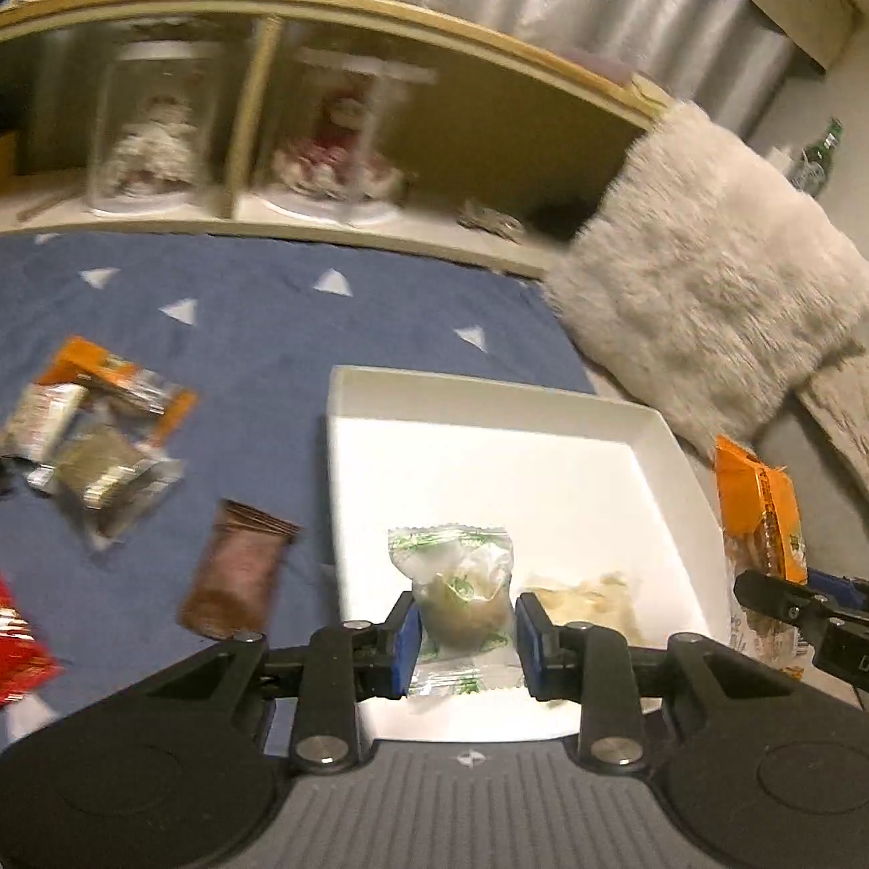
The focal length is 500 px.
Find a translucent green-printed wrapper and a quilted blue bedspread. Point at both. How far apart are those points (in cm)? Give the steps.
Translucent green-printed wrapper: at (457, 568), depth ≈ 14.8 cm
Quilted blue bedspread: at (245, 321), depth ≈ 40.2 cm
Offset in the image plane ≈ 26.5 cm
Depth offset = 40.2 - 14.8 = 25.4 cm
Straight-line distance = √(offset in the image plane² + depth offset²) = √(26.5² + 25.4²) = 36.7 cm
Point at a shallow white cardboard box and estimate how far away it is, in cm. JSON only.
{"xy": [591, 484], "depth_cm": 45.2}
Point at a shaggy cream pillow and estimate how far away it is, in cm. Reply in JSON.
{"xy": [710, 285], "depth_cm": 47.3}
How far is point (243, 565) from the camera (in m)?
0.285
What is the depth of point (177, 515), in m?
0.290
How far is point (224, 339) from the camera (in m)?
0.382
